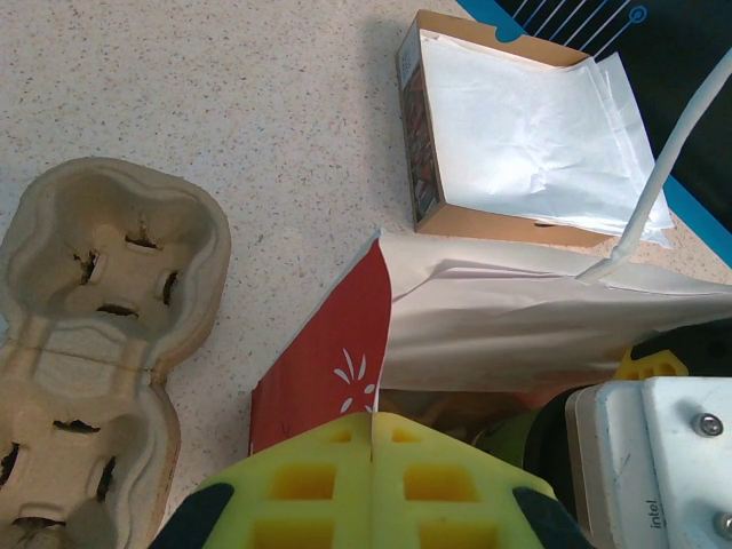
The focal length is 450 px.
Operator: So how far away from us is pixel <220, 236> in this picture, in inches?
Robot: ~9.9 in
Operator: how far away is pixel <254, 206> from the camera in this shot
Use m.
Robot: ~0.365 m
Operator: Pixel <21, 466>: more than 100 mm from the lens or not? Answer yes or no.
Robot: Yes
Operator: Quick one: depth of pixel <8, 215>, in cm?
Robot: ~30.4 cm
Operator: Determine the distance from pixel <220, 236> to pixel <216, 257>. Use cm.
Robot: ~1.3 cm
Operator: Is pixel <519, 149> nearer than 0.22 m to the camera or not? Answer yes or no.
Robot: No
